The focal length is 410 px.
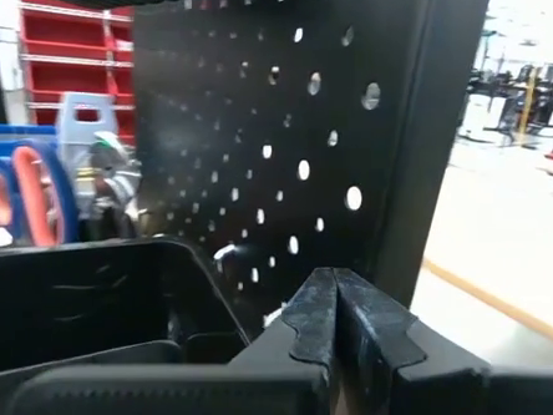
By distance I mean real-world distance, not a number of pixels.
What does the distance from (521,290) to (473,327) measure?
0.151 metres

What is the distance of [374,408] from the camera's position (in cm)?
6.7

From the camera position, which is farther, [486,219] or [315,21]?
[486,219]

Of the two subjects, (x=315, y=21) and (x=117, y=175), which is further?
(x=117, y=175)

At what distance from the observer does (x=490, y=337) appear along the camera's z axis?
561 mm

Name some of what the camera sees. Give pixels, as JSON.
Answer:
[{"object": "black bin", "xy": [67, 314]}]

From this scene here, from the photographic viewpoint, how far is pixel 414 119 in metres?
0.113

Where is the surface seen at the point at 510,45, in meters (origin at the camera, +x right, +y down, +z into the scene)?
(2.374, -1.647, 3.993)

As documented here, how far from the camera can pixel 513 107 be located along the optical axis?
12.872ft

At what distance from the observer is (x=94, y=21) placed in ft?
9.921

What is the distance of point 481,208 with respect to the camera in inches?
42.22

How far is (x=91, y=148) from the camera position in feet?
1.017

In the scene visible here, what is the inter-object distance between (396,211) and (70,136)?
26.7 centimetres

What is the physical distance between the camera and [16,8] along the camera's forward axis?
2.807 m

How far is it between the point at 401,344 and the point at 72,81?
11.482ft

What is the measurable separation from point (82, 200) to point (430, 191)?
268mm

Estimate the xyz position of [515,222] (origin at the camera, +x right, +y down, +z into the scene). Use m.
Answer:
(0.603, 0.037, 0.987)

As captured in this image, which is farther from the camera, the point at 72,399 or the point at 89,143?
the point at 89,143
